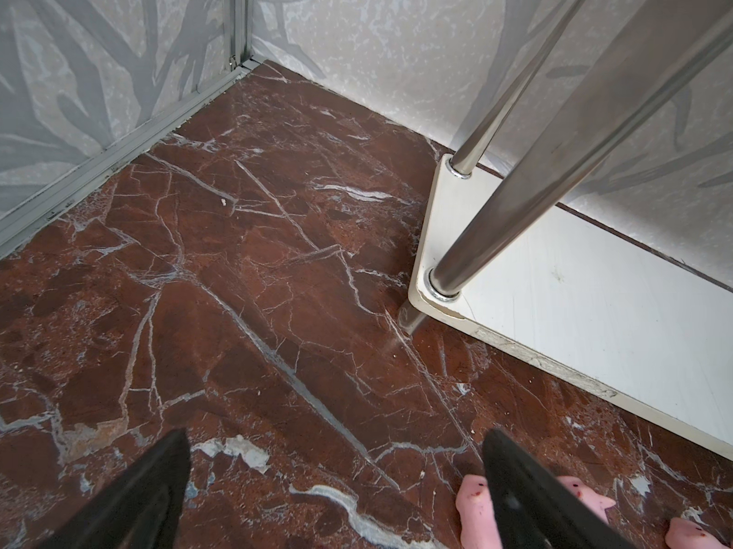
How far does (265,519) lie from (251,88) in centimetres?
46.2

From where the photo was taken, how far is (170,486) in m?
0.080

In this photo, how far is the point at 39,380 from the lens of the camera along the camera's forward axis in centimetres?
17.9

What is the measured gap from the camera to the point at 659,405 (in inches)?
10.32

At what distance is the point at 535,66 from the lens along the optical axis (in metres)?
0.262

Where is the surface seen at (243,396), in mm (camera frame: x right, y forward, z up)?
(-90, 217, -83)

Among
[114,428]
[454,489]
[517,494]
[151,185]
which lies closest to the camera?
[517,494]

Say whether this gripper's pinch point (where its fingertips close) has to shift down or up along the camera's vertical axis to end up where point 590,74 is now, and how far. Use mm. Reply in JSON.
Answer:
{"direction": "up", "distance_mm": 131}

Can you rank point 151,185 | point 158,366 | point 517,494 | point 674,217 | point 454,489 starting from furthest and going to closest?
point 674,217, point 151,185, point 454,489, point 158,366, point 517,494

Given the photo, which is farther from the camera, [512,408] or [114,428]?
[512,408]

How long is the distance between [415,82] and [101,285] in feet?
1.585

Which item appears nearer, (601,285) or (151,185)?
(151,185)

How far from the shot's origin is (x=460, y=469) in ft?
0.805

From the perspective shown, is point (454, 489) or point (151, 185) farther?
point (151, 185)

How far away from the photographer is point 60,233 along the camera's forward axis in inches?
9.03

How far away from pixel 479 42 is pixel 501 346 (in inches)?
15.76

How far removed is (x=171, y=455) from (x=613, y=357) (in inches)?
12.48

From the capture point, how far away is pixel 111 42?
0.304 meters

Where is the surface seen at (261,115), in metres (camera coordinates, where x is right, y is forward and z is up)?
(-0.140, 0.396, 0.197)

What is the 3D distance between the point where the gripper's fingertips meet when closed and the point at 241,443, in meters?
0.143

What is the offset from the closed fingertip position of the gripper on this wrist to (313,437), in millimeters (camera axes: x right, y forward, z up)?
(-30, 126, -59)

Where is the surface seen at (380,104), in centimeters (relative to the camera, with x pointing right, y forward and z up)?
(2.2, 52.1, 26.7)

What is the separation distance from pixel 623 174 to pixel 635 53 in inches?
19.17

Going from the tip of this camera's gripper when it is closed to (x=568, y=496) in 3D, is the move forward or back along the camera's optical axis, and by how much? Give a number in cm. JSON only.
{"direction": "back", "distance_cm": 2.3}

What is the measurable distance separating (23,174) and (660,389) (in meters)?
0.594

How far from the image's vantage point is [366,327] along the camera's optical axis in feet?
0.927

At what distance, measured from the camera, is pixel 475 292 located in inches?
10.09
